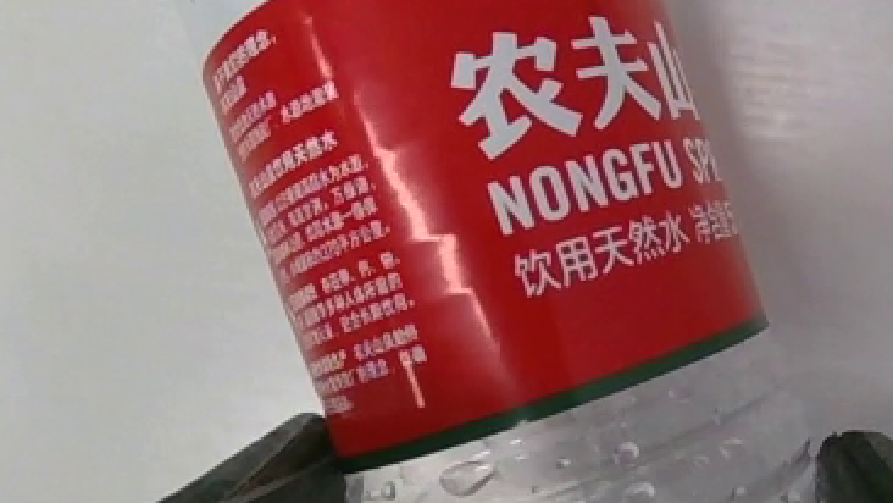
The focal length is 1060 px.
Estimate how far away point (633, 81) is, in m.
0.124
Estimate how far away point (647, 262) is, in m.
0.120
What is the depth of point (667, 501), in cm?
11.8
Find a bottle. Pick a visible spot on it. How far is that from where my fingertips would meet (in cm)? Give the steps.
Where the fingertips would meet: at (589, 444), depth ≈ 14.9 cm
Bottle: at (423, 15), depth ≈ 11.5 cm
Forward = object depth − fingertip depth = 11.5 − 14.9 = -3.4 cm
Right of the fingertips ≈ -1.8 cm
Down from the fingertips ≈ -5.1 cm
Total distance = √(forward² + right² + down²) = √((-3.4)² + (-1.8)² + (-5.1)²) = 6.4 cm
